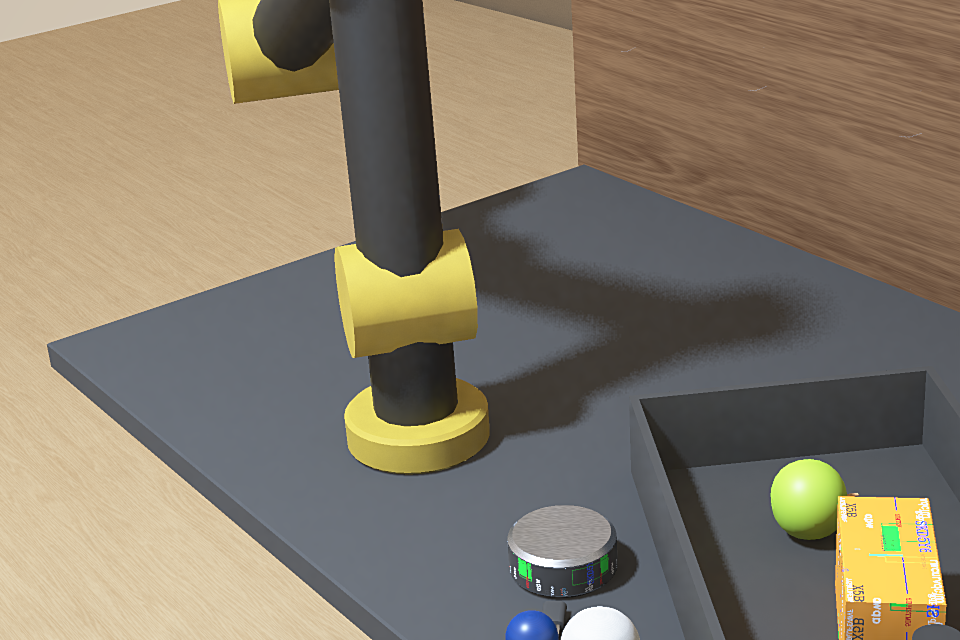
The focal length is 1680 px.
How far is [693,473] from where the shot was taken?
4.699 feet

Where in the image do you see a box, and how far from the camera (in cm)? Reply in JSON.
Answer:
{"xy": [886, 568], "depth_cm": 115.4}

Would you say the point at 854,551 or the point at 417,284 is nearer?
the point at 854,551

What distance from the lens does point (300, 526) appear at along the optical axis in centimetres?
140.3

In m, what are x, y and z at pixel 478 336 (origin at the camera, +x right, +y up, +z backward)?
(-0.002, -0.017, -1.701)

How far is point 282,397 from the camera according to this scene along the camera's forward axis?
63.43 inches

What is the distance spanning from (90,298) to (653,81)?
189.1 centimetres

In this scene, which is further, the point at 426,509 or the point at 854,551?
the point at 426,509

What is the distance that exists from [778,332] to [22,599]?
138.9cm

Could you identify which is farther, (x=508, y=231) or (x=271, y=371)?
(x=508, y=231)

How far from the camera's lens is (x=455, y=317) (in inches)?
56.08

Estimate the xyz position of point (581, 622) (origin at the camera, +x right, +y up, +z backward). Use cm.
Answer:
(7.1, -21.0, -116.9)

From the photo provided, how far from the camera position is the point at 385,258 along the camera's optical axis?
1406 millimetres

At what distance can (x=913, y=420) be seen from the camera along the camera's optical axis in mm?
1439

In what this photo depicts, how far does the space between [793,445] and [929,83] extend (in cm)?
41.5

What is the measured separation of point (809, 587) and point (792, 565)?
1.22 inches

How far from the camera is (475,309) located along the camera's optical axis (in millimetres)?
1424

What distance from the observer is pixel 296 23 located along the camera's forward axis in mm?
1459
